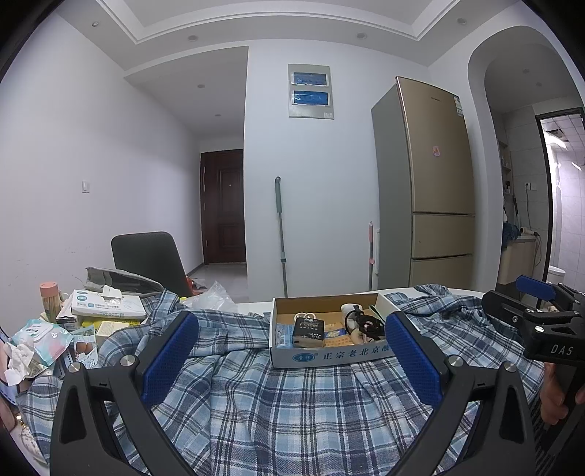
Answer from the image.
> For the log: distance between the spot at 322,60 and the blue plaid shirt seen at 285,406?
The Euclidean distance from the spot at 322,60 to the blue plaid shirt seen at 285,406 measures 2.03 m.
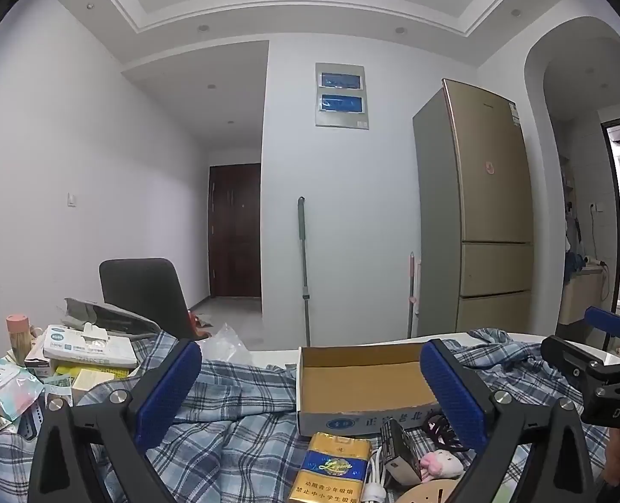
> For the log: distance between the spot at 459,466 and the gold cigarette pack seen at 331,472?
The Euclidean distance from the spot at 459,466 to the gold cigarette pack seen at 331,472 measures 0.12 m.
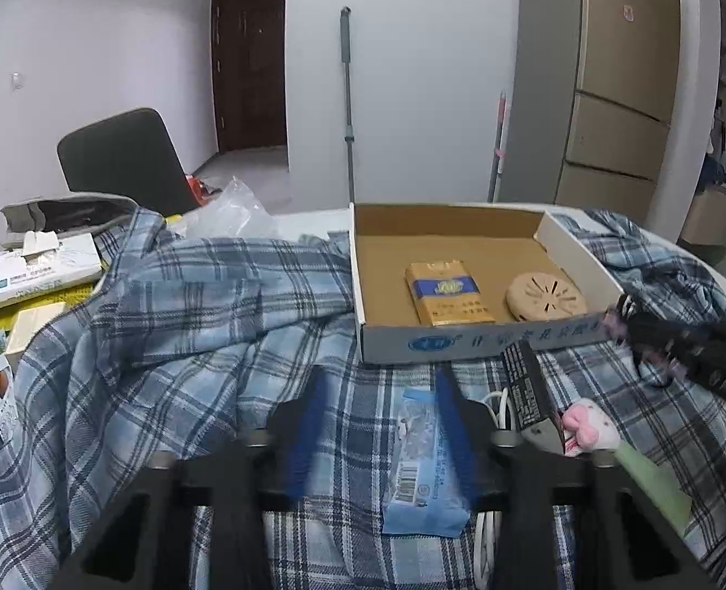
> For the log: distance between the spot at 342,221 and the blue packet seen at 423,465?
The Euclidean distance from the spot at 342,221 to the blue packet seen at 423,465 measures 0.34 m.
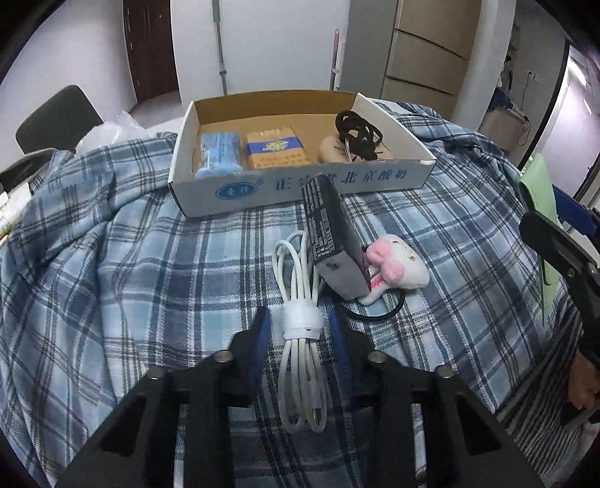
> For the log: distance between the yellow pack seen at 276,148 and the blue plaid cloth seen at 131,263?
The Euclidean distance from the yellow pack seen at 276,148 to the blue plaid cloth seen at 131,263 measures 0.16 m.
